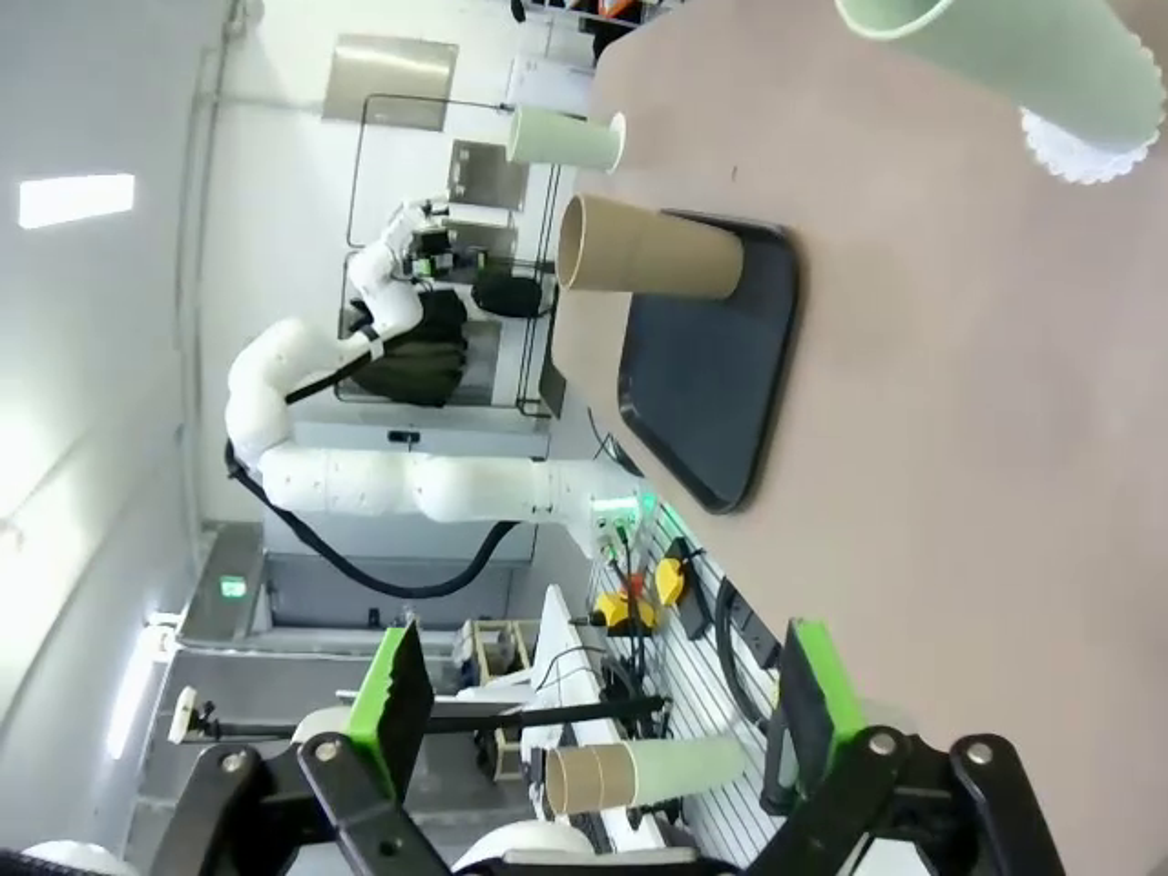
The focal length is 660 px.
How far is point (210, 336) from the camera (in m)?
4.053
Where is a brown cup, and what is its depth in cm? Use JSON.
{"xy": [617, 247], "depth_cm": 53.3}
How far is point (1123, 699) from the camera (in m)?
0.220
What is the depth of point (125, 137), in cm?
239.4
